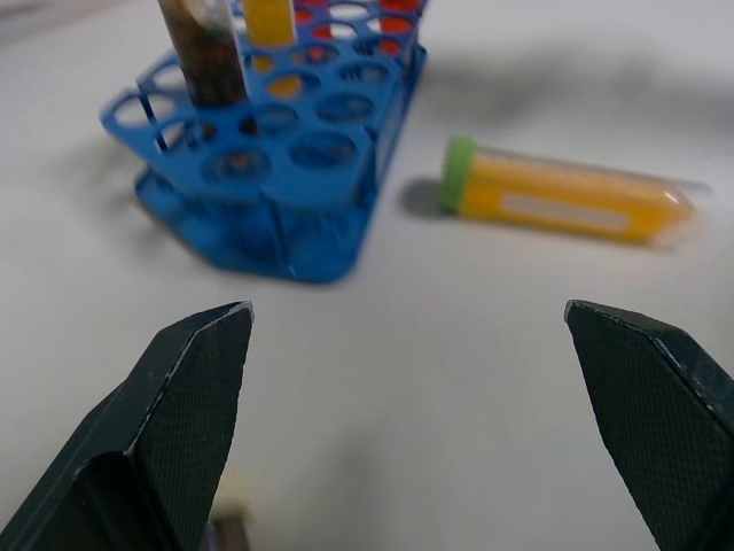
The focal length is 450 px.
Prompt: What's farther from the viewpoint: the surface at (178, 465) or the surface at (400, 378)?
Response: the surface at (400, 378)

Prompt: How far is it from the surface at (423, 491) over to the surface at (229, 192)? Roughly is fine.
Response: 13 cm

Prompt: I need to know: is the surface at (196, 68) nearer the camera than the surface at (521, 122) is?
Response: yes

